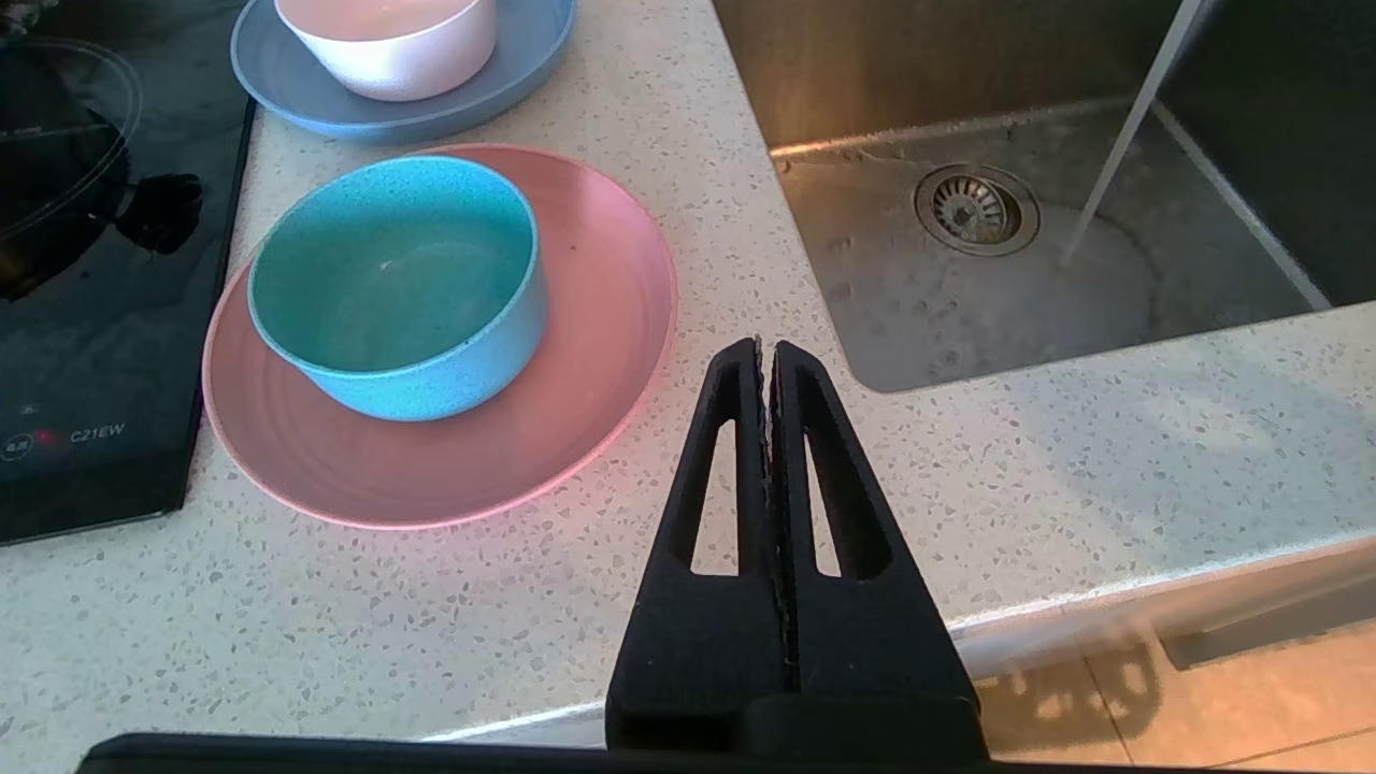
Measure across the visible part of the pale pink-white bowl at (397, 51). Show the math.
Real size ≈ 9.5 cm
Edges: (311, 51), (491, 51)
Size in the image = 491 − 311 = 180 px
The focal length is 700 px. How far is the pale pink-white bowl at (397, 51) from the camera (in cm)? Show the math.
Distance from the camera = focal length × real size / size in the image = 700 × 9.5 / 180 = 36.9 cm
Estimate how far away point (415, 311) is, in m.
0.324
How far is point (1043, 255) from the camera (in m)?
0.652
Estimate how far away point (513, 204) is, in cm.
29.4
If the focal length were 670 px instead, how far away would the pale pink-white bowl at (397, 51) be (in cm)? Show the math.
Distance from the camera = focal length × real size / size in the image = 670 × 9.5 / 180 = 35.4 cm
